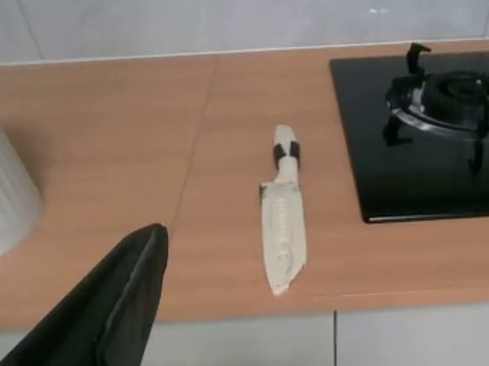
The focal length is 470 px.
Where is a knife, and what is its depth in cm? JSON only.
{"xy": [284, 207], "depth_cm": 40.8}
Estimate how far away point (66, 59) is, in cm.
79.5
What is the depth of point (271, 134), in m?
0.514
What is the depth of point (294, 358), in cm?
46.3
